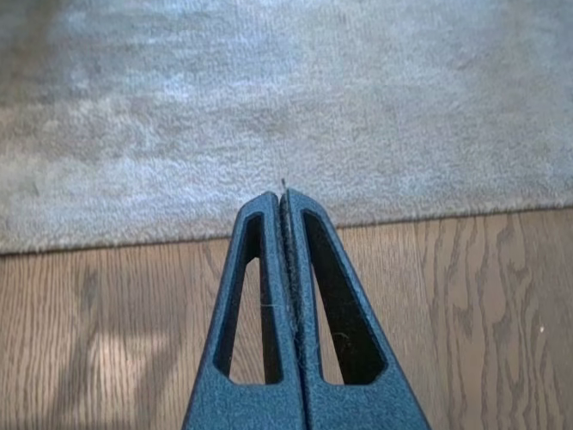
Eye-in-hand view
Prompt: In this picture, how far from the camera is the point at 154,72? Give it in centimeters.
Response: Estimated at 69.7 cm.

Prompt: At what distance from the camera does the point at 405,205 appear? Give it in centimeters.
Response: It's about 66.3 cm away.

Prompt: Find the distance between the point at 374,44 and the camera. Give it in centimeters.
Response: That's 72.7 cm.

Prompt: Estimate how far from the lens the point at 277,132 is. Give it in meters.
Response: Close to 0.682 m.

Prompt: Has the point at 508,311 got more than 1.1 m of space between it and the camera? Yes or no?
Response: No

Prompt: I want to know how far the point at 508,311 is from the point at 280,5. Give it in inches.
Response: Somewhere around 18.5 in.

